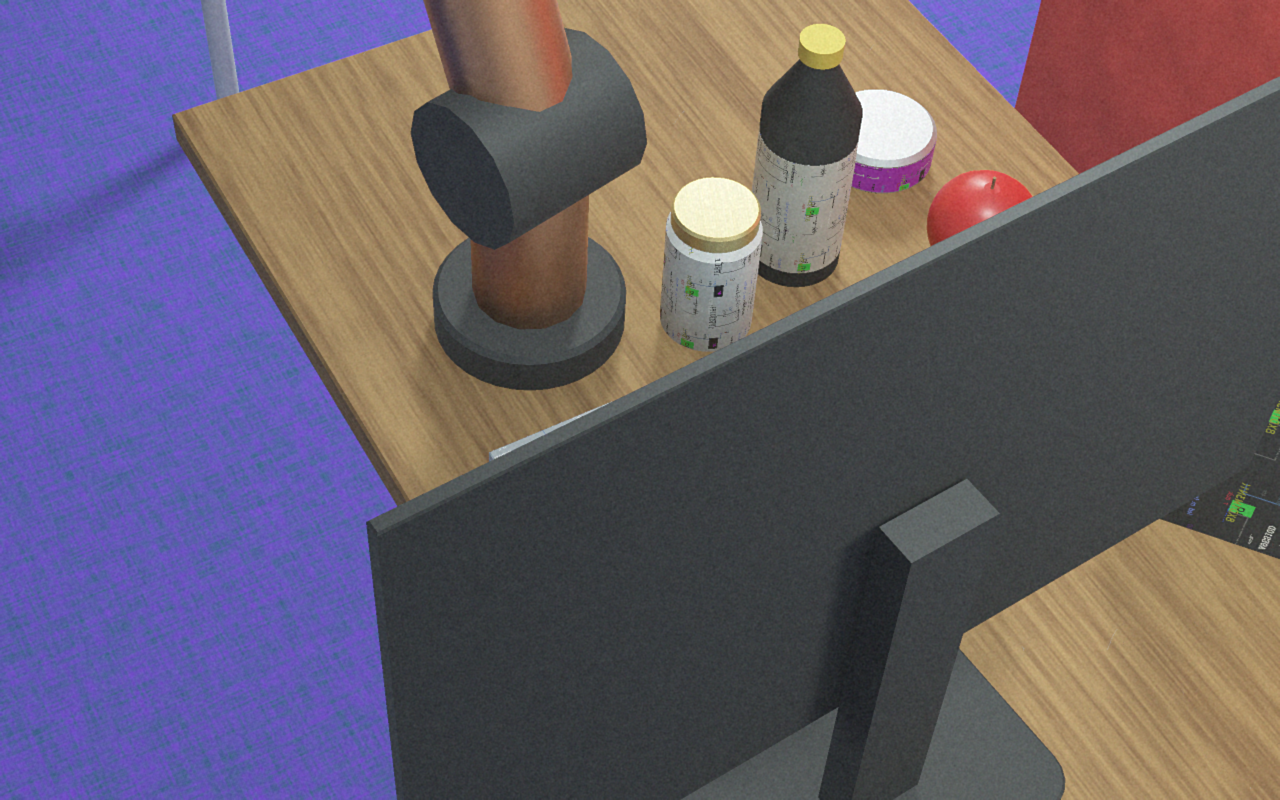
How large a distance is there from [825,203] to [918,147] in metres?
0.145

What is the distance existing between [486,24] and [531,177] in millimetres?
96

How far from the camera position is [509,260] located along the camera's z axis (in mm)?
1311

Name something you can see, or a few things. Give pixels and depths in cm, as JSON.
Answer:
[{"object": "can", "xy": [892, 143], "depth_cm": 149.2}, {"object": "jar", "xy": [710, 264], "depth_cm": 132.5}]

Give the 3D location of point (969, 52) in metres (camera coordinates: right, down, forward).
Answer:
(0.429, -0.452, 2.602)

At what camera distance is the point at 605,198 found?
1.493 metres

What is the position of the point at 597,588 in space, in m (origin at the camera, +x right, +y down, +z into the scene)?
(-0.018, 0.080, 0.845)

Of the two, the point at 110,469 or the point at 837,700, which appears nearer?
the point at 837,700

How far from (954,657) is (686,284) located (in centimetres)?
37.7

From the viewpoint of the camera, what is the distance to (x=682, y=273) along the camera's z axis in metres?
1.342

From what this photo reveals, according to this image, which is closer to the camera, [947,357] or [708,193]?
[947,357]

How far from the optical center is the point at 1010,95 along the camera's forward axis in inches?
100.46

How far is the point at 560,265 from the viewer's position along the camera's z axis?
132.2 cm

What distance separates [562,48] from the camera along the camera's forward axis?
123.0 cm

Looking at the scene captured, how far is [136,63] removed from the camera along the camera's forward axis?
99.35 inches

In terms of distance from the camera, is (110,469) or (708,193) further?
(110,469)

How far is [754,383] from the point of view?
2.638 feet

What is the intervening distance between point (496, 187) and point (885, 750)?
41.0cm
